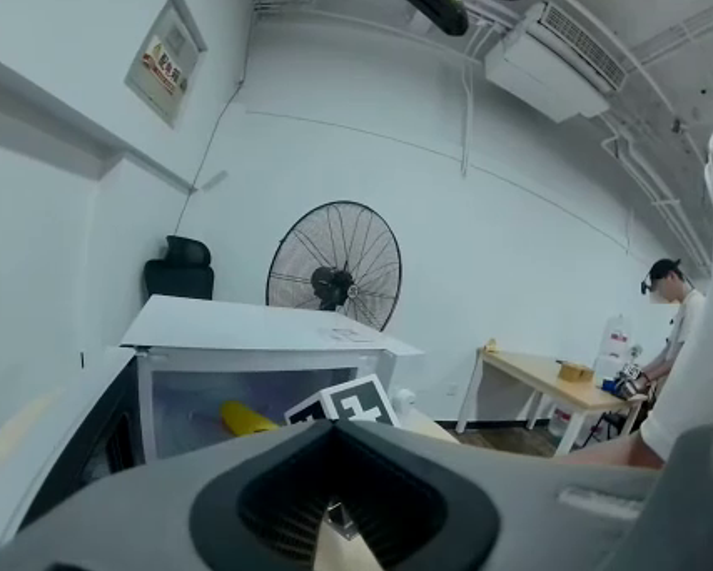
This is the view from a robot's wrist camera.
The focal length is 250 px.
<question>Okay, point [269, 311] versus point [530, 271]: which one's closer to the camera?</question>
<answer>point [269, 311]</answer>
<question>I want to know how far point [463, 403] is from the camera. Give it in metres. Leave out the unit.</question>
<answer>1.95</answer>
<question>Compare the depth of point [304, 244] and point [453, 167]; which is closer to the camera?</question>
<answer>point [304, 244]</answer>
